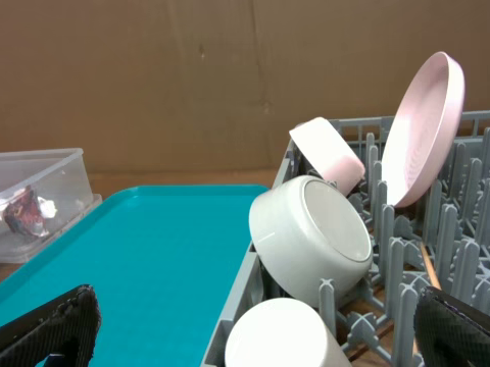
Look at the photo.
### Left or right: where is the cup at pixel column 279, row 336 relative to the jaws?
right

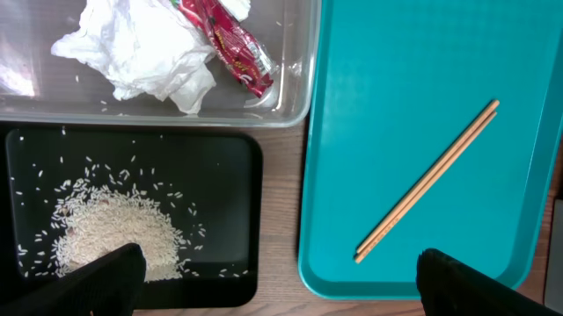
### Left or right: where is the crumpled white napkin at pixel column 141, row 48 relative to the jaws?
left

